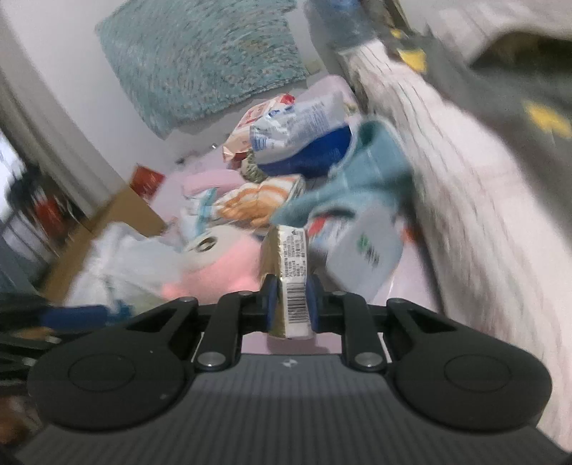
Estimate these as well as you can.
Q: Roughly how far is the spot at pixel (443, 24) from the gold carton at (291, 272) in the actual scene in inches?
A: Approximately 16.4 inches.
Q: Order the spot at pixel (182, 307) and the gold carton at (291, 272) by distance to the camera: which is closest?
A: The spot at pixel (182, 307).
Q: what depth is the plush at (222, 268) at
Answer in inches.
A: Approximately 8.7 inches.
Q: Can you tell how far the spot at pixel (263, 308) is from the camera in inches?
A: Approximately 3.6 inches.
